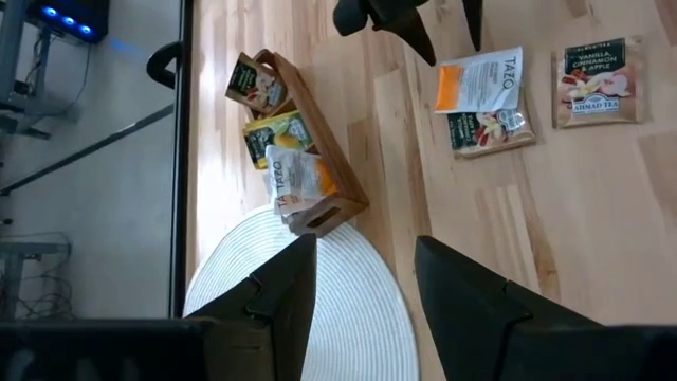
Query: Find the depth of the long wooden box at (316,159).
A) 393 mm
B) 131 mm
C) 189 mm
D) 272 mm
Result: A
Query: What lateral correction lines the TCP up with the long wooden box at (316,159)?
A) right: 39 mm
B) left: 39 mm
Result: B
